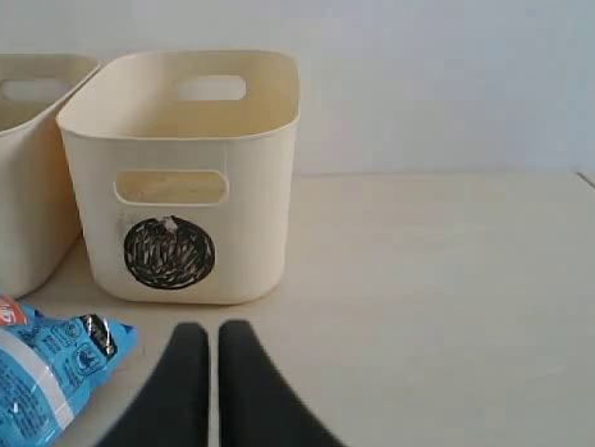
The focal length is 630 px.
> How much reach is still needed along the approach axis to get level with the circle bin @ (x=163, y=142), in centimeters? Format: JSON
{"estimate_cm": 29.7}
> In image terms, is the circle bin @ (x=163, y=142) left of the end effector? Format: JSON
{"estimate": true}
